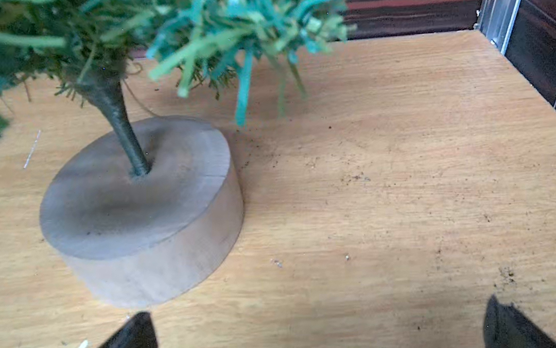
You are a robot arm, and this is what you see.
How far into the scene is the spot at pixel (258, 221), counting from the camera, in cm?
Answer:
~25.1 centimetres
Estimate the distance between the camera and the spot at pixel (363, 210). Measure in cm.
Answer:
~24.4 centimetres
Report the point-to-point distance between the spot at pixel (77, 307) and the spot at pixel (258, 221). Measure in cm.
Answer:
~11.3 centimetres
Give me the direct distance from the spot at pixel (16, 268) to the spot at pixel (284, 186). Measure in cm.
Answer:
~17.9 centimetres
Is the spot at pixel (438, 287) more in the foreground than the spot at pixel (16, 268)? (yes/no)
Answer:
yes
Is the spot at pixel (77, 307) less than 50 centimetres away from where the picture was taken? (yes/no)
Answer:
yes
